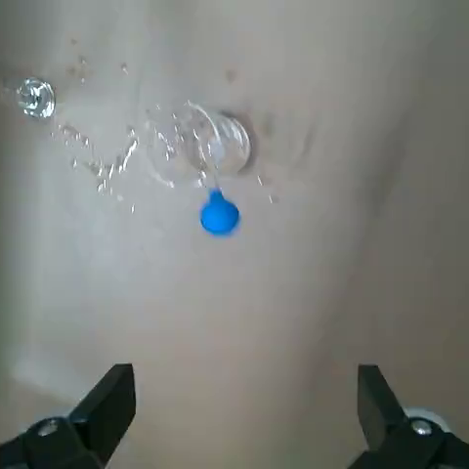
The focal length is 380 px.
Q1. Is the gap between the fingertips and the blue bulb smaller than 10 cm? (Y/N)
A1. N

